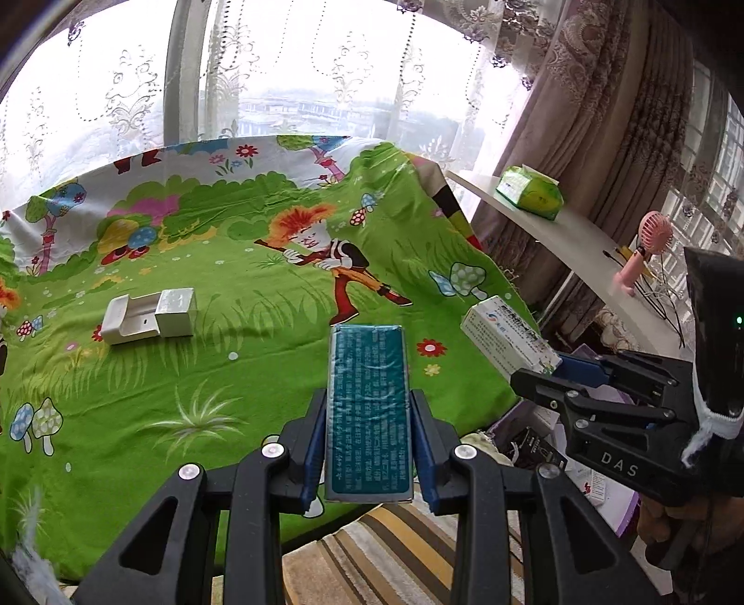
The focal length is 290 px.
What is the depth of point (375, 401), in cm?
10.0
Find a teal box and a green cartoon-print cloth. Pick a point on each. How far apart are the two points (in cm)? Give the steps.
Teal box: at (368, 423), depth ≈ 9.6 cm
Green cartoon-print cloth: at (133, 206), depth ≈ 35.4 cm
Gap across the image ≈ 48.4 cm
Depth gap = 35.4 - 9.6 = 25.8 cm
Distance = √(gap across the image² + depth gap²) = √(48.4² + 25.8²) = 54.8 cm
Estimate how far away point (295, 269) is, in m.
0.378
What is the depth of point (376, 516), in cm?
16.2
